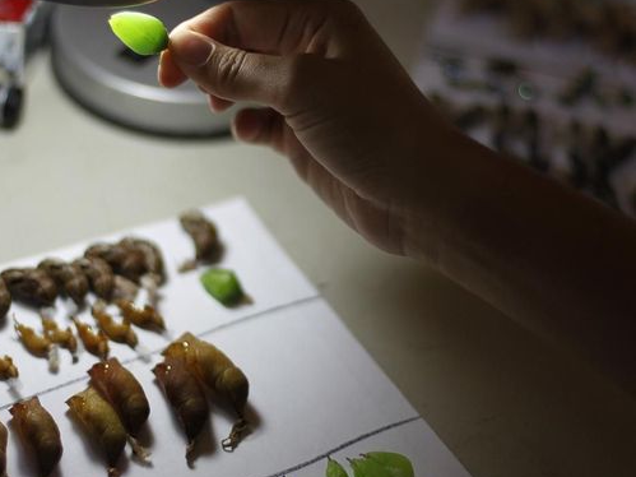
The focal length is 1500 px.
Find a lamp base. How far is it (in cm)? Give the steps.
Pixel: (131, 72)
Endpoints: (51, 22), (228, 121)
Apparent size = √((228 - 51)² + (121 - 22)²) = 203 px
Actual size ≈ 13.0 cm
Distance = focal length × actual size / apparent size = 1500 × 13.0 / 203 = 96.1 cm
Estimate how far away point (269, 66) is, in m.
0.763
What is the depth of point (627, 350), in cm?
71.7
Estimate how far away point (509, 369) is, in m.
0.833
